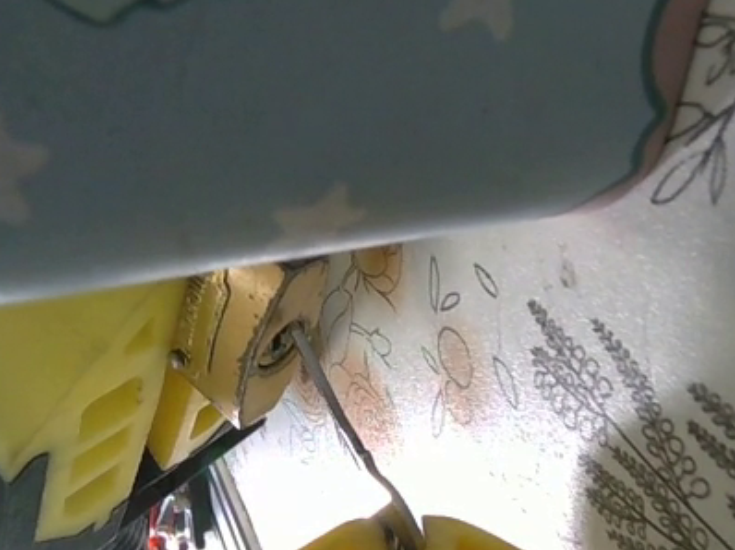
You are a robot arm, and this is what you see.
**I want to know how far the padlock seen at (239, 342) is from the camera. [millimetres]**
95

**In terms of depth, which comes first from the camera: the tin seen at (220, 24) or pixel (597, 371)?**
tin seen at (220, 24)

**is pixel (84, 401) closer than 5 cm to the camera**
no

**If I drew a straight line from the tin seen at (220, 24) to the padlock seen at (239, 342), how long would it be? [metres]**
0.063

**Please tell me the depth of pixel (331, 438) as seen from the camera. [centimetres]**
15.3

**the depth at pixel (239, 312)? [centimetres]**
9.4

